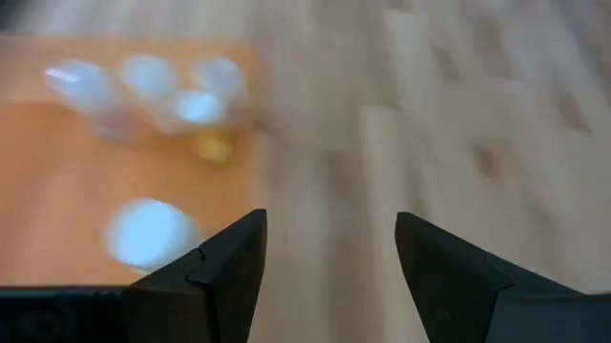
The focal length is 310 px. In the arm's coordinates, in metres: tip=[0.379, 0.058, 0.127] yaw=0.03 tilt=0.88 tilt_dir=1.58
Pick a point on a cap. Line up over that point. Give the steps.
Cap: pixel (154, 232)
Spot straight below the gripper: (318, 292)
Gap right in the image ≈ -0.099 m
Gap up in the image ≈ 0.024 m
Image right, in the arm's axes = (cos(yaw), sin(yaw)) = (cos(0.03), sin(0.03)) = (1.000, 0.030)
Image up, in the arm's axes = (-sin(yaw), cos(yaw)) = (-0.030, 1.000)
Move = gap right × image right + gap up × image up = -0.099 × (1.000, 0.030) + 0.024 × (-0.030, 1.000) = (-0.100, 0.021) m
Goal = tip + move = (0.379, 0.058) + (-0.100, 0.021) = (0.279, 0.079) m
Length of the move = √((-0.100)² + 0.021²) = 0.102 m
Lined up to begin with (within 0.02 m)? 0.102 ≥ 0.02, so no
